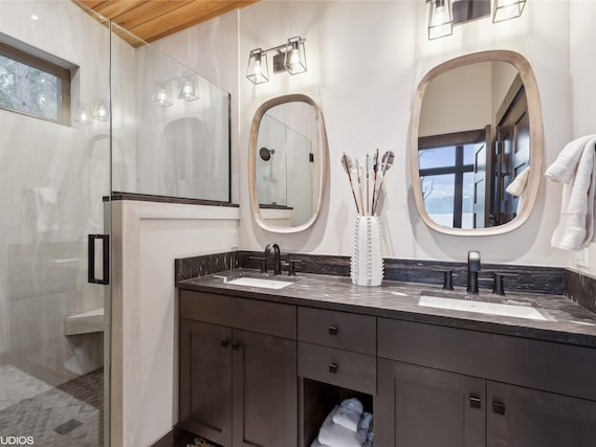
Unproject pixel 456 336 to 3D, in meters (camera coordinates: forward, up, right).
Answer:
(1.05, -0.39, 0.54)

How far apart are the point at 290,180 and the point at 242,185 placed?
0.38m

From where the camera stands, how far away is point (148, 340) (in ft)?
4.79

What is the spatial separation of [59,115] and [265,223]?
4.68ft

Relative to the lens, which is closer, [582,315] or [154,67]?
[582,315]

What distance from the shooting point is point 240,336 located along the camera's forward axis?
4.73 ft

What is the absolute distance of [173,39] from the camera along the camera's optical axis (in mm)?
2410

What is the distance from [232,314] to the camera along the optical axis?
1.46 m

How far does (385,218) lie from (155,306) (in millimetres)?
1334

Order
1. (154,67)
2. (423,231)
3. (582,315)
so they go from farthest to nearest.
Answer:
(154,67), (423,231), (582,315)

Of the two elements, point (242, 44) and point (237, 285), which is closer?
point (237, 285)

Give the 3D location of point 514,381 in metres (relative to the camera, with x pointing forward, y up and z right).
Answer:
(0.97, -0.50, 0.69)

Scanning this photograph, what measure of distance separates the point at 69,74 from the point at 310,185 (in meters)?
1.72

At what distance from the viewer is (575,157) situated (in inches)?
41.1

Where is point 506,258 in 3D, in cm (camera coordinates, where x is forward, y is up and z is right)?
(147, -17, 100)

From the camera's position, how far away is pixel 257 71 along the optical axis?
79.6 inches

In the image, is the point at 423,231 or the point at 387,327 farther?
the point at 423,231

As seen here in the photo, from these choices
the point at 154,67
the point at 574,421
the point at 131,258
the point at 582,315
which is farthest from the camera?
the point at 154,67

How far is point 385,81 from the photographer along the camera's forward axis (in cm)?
170

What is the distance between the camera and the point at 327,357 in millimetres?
1252

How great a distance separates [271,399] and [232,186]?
1398 millimetres

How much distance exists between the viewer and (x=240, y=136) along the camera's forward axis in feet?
7.04

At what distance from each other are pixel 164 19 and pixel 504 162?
99.3 inches
